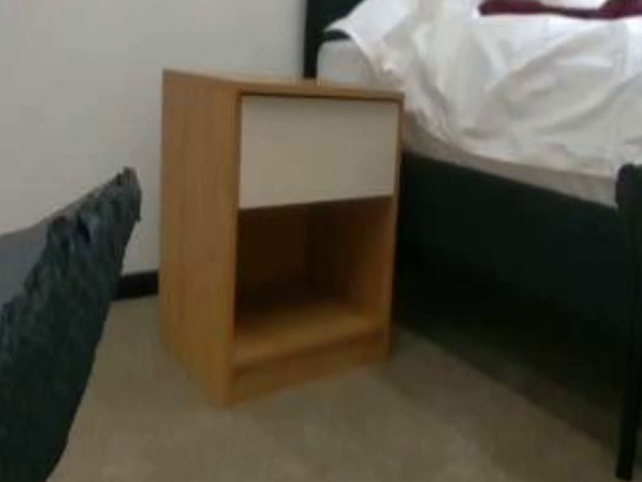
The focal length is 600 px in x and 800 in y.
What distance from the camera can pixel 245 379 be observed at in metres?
1.116

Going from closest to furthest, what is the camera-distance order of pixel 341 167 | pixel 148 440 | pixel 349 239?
1. pixel 148 440
2. pixel 341 167
3. pixel 349 239

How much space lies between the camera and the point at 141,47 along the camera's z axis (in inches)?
56.76

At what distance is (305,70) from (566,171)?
0.901 metres

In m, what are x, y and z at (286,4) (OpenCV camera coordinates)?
(-0.095, -0.496, 1.646)

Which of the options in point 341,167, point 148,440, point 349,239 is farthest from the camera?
point 349,239

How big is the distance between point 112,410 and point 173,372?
0.520ft

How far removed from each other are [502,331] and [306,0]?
0.864m

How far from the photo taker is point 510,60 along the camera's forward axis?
3.615 feet

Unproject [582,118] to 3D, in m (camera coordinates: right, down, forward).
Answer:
(0.436, -0.154, 0.976)

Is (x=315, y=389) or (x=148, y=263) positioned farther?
(x=148, y=263)

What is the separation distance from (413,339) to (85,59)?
90.2cm

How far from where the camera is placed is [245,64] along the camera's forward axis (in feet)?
5.249

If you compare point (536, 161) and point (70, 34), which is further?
point (70, 34)

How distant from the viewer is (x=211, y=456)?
3.151ft

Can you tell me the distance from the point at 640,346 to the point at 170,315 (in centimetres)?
87.7

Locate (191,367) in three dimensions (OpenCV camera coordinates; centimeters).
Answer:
(-25.1, 18.3, 118.9)

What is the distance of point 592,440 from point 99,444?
0.845 meters

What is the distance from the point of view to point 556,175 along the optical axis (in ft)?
3.315

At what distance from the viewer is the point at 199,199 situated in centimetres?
113.3

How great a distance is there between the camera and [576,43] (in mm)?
1023

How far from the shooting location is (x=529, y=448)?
3.416 feet

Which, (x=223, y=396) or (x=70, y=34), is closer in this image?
(x=223, y=396)
